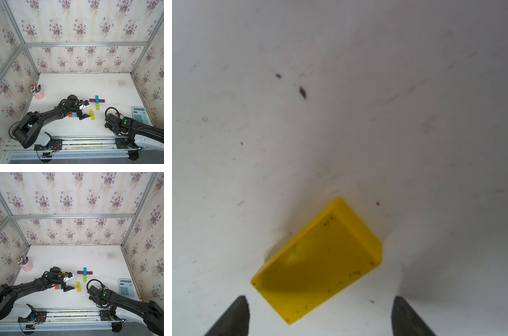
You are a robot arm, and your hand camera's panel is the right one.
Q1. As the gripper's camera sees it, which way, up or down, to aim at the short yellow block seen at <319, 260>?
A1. Up.

